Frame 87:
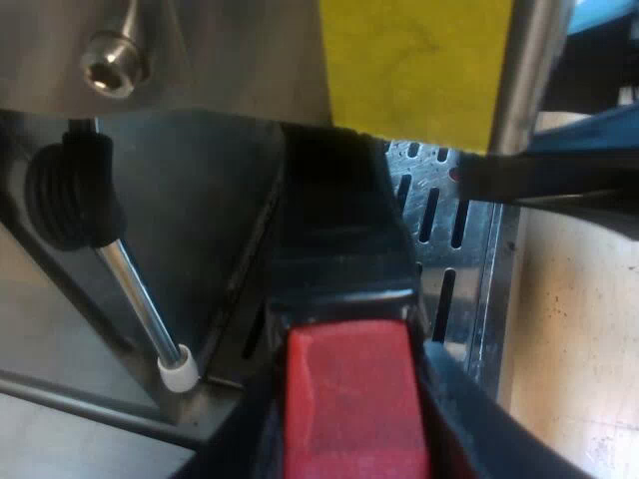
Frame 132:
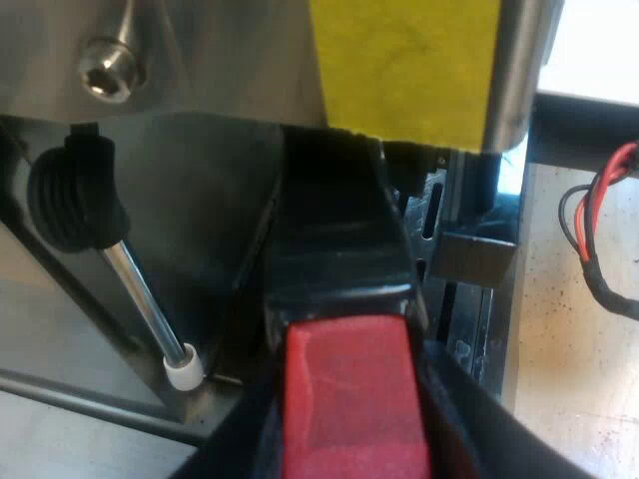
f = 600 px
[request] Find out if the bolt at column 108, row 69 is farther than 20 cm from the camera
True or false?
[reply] False.
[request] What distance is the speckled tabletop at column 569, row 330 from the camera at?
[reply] Around 32.2 cm.
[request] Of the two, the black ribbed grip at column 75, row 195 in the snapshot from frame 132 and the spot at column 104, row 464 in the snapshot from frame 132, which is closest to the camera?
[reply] The black ribbed grip at column 75, row 195 in the snapshot from frame 132.
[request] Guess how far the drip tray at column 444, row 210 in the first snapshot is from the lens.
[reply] Around 30.8 cm.
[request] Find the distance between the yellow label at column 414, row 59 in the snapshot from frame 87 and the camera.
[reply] Around 8.5 cm.
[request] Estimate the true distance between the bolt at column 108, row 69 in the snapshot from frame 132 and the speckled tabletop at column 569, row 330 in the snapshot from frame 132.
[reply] Around 28.5 cm.
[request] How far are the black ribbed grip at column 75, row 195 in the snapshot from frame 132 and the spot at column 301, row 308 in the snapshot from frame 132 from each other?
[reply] Around 7.8 cm.
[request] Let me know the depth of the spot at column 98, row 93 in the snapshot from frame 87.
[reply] Around 10.8 cm.
